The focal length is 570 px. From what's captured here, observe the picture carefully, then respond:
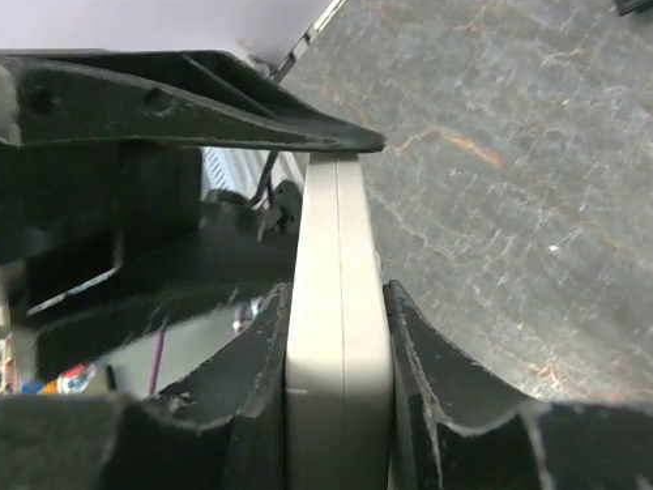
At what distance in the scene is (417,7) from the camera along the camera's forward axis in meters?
0.519

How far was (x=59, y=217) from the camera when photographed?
0.585ft

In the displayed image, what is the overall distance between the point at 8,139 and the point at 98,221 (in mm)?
48

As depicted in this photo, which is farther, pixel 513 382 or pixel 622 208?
pixel 513 382

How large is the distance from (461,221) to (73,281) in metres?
0.312

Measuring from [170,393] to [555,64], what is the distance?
409 mm

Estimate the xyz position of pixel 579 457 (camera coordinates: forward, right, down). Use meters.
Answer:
(0.033, 0.015, 0.013)

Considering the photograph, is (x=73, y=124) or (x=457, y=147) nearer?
(x=73, y=124)

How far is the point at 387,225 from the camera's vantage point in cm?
49.5

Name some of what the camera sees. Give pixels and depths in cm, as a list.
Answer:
- remote control (333, 239): 14.3 cm

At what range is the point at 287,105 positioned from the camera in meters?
0.216

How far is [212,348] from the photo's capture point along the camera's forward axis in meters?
0.634

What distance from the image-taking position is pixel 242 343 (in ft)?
0.335

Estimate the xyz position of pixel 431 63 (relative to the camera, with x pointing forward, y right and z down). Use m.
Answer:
(0.493, 0.094, -0.161)

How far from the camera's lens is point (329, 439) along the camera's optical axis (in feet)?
0.329

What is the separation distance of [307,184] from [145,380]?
2.042 ft

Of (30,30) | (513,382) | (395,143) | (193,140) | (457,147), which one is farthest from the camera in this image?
(30,30)

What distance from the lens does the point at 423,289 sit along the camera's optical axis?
1.484 feet
